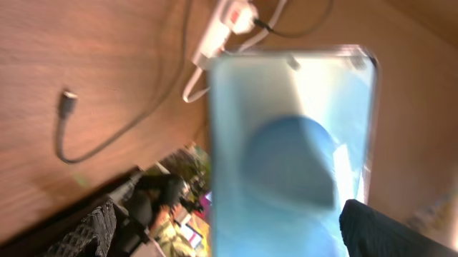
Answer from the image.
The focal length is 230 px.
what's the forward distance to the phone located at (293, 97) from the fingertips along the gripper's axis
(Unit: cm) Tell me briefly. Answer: 2.1 cm or so.
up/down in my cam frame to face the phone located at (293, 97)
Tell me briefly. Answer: Up, as the camera sees it.
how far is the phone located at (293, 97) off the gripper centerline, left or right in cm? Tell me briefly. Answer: Best guess: 2.7 cm to the right.
